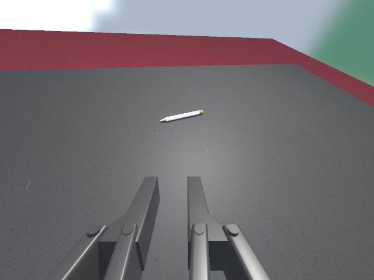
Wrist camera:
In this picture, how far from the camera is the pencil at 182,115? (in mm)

About 348 millimeters from the camera.

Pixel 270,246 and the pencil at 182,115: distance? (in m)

Best guess: 0.282 meters.

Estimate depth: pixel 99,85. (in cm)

Somewhere near 41.4 centimeters.

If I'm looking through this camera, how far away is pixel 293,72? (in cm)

Pixel 293,72 sits about 62.8 centimeters away.

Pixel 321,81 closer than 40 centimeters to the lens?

No.

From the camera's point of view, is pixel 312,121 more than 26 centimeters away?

Yes.

